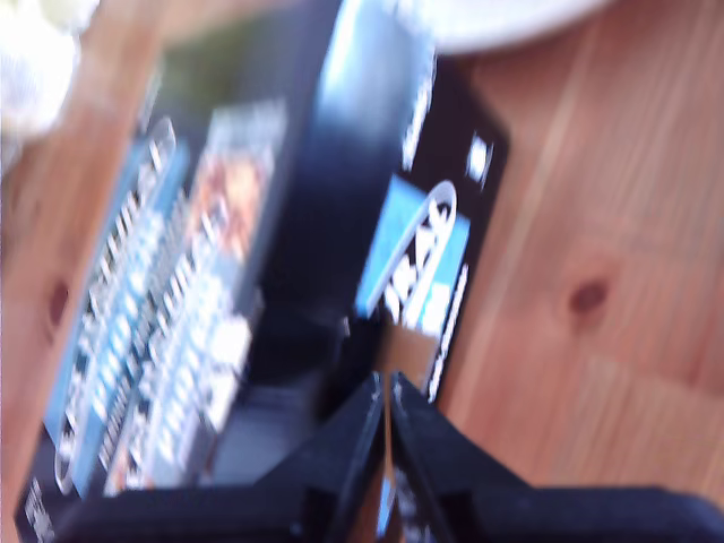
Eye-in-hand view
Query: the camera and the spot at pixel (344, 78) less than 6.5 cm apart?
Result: no
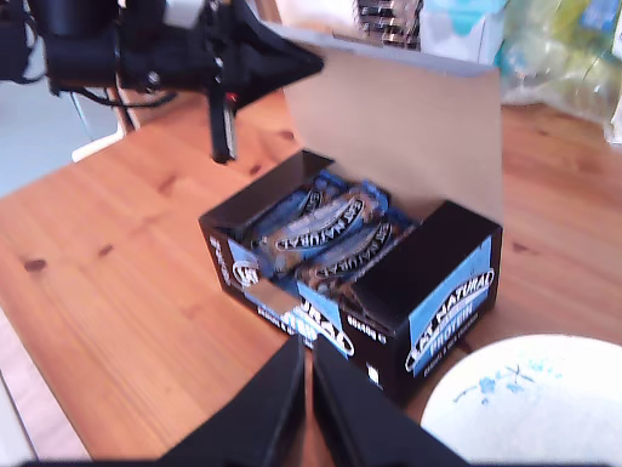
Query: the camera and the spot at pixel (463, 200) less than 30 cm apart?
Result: no
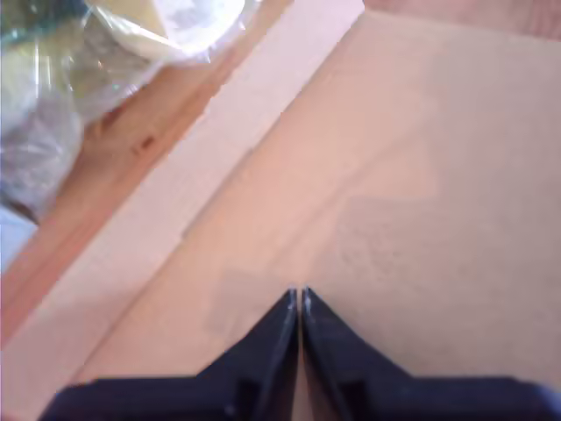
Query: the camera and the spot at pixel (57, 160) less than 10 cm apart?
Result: no
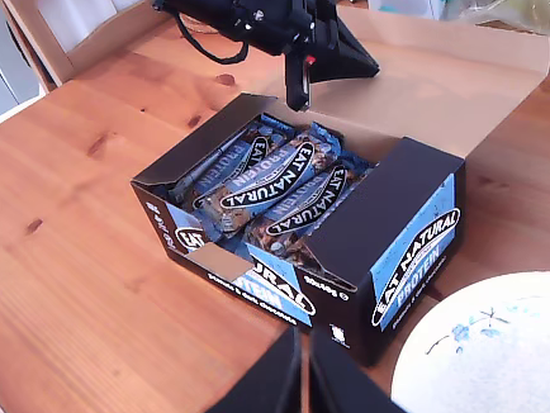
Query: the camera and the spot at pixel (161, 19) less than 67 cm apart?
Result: no
